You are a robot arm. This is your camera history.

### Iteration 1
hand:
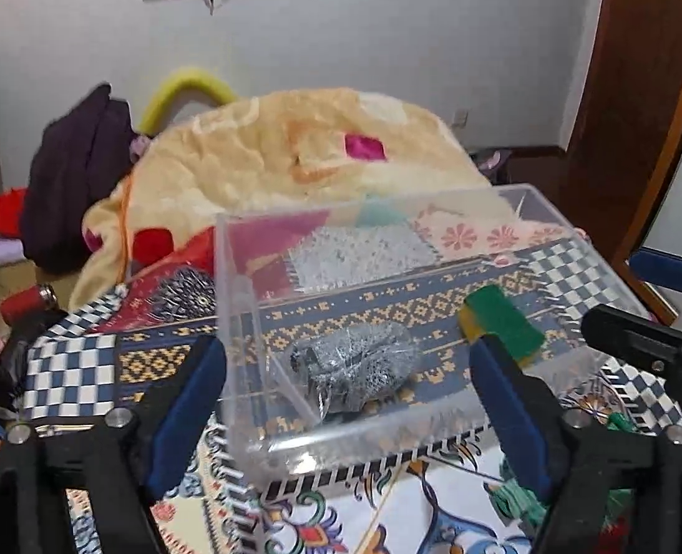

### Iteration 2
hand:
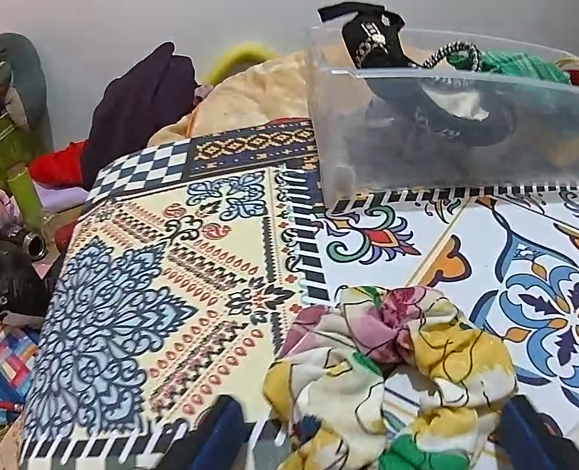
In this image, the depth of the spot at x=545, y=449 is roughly 6.4 cm.
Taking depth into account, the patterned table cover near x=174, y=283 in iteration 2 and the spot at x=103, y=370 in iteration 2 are 5.4 cm apart.
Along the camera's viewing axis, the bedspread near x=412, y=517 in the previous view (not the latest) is 18.5 cm out.
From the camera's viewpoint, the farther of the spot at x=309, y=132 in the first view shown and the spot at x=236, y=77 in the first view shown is the spot at x=236, y=77 in the first view shown.
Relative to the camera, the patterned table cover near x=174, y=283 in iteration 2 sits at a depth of 18.1 cm.
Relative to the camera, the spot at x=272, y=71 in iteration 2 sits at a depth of 80.5 cm.
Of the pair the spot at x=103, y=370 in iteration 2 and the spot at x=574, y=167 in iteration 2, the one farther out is the spot at x=574, y=167 in iteration 2.
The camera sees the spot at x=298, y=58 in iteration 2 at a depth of 81.6 cm.
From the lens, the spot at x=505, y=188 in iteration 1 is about 29.1 cm away.
